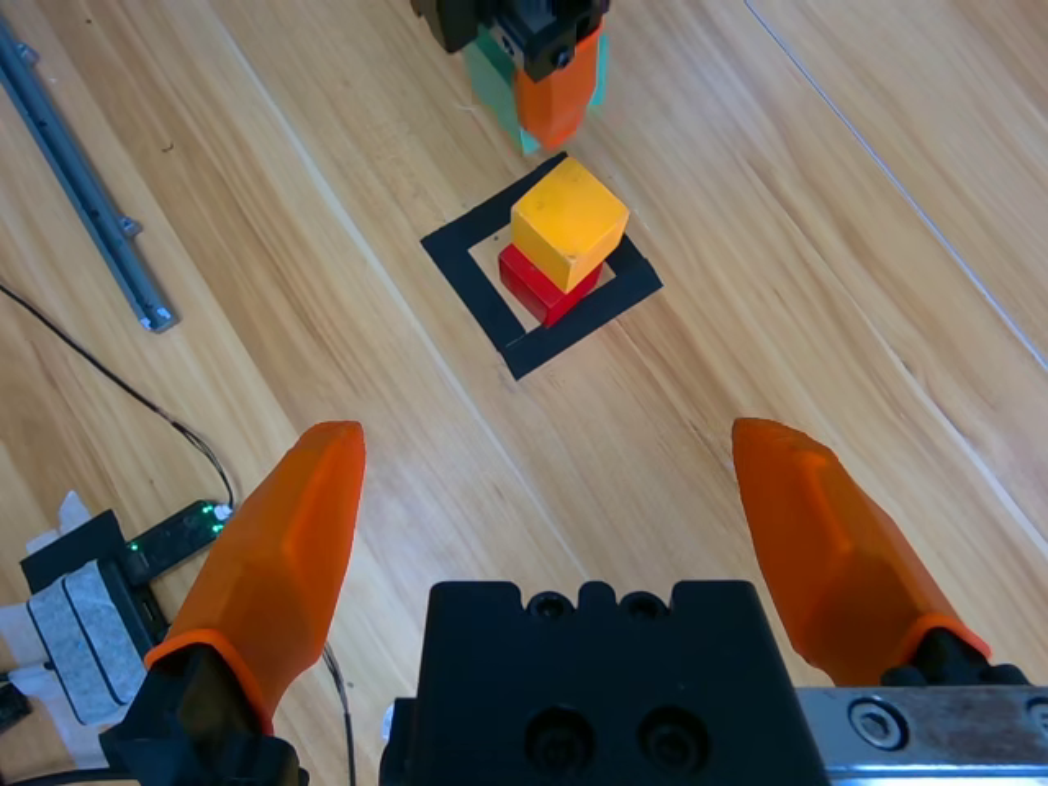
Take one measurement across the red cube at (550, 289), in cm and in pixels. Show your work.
Actual size: about 4.7 cm
Edges: (501, 279), (583, 297)
Apparent size = sqrt((583 - 501)^2 + (297 - 279)^2) = 84 px
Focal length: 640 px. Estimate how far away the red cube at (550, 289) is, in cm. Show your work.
Distance from the camera = focal length * actual size / apparent size = 640 * 4.7 / 84 = 35.8 cm
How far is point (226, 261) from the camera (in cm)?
37.6
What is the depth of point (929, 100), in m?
0.391
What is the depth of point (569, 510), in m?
0.353
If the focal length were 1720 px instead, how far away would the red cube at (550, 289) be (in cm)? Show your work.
Distance from the camera = focal length * actual size / apparent size = 1720 * 4.7 / 84 = 96.2 cm
